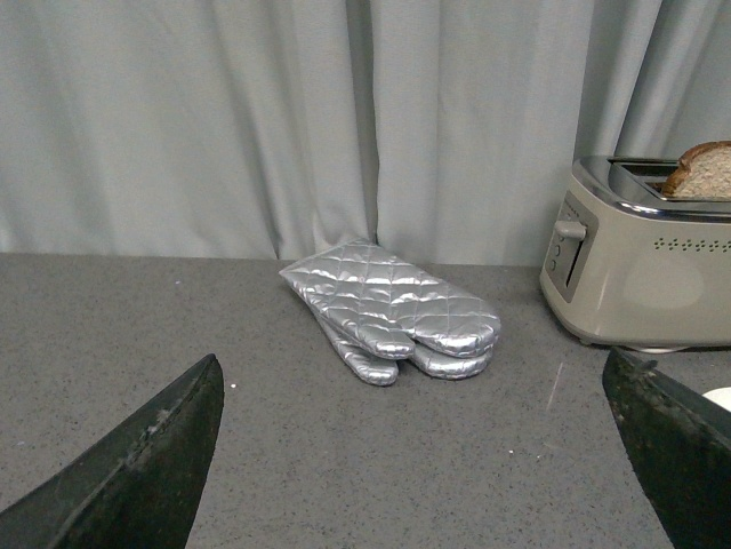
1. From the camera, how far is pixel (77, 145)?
about 60.1 centimeters
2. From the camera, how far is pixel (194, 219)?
about 65.5 centimeters
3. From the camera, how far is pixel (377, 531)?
about 34.7 centimeters
